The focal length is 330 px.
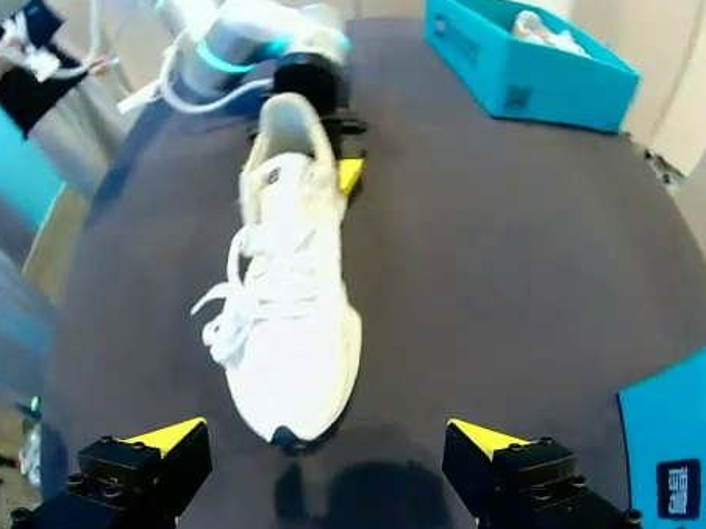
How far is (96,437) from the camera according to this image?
22.5cm

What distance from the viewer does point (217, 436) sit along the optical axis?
0.232m

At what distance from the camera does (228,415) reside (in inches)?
9.52

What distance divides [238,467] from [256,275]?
159 millimetres

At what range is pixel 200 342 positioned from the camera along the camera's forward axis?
27.9 centimetres

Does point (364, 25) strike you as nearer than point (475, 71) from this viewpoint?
No

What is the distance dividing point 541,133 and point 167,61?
595 millimetres

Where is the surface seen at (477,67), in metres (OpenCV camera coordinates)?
(0.201, -0.320, 0.433)

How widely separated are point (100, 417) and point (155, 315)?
0.129 metres

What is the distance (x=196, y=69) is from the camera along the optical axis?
40.3 cm

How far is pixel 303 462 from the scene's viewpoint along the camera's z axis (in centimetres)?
22.1

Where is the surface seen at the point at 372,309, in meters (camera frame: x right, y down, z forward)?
(0.017, 0.040, 0.287)

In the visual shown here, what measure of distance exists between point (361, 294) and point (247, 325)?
0.392 feet

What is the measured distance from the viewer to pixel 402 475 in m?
0.212

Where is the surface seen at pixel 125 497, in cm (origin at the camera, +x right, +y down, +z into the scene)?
(-5.3, 5.4, 4.9)

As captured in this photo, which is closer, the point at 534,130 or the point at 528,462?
the point at 528,462

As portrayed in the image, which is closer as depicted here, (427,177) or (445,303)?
(445,303)

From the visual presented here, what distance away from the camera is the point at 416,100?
1.531ft

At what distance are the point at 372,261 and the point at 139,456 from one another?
26.7 cm

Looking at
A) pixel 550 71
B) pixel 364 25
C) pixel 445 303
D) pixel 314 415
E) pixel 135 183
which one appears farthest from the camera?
pixel 364 25

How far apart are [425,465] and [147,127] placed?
0.696 metres

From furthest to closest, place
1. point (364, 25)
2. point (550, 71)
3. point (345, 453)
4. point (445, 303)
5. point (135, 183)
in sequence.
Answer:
point (364, 25), point (135, 183), point (550, 71), point (445, 303), point (345, 453)

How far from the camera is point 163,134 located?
484mm
